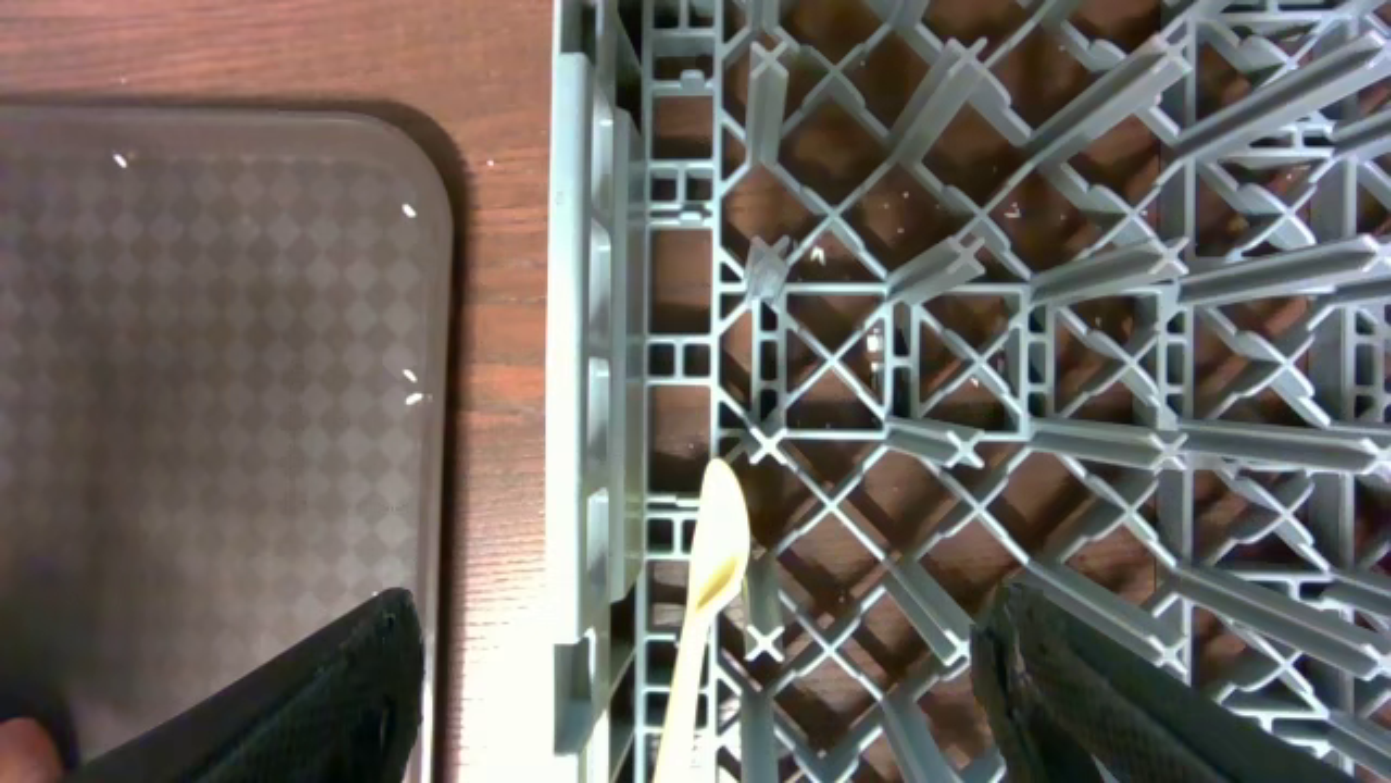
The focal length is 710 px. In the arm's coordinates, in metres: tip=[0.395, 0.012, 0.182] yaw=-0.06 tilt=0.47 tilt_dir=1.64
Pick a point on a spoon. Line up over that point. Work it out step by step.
Spoon: pixel (722, 518)
Spot straight below the gripper: (719, 505)
Gap right in the picture ≈ 0.000 m
Gap up in the picture ≈ -0.005 m
Picture right, in the arm's axes = (cos(yaw), sin(yaw)) = (cos(-0.06), sin(-0.06)) = (0.998, -0.060)
Picture up, in the arm's axes = (-sin(yaw), cos(yaw)) = (0.060, 0.998)
Move = gap right × picture right + gap up × picture up = 0.000 × (0.998, -0.060) + (-0.005) × (0.060, 0.998) = (0.000, -0.005) m
Goal = tip + move = (0.395, 0.012) + (0.000, -0.005) = (0.395, 0.007) m
Distance to move = √(0.000² + (-0.005)²) = 0.005 m
Lined up before moving (within 0.02 m)? 0.005 < 0.02, so yes
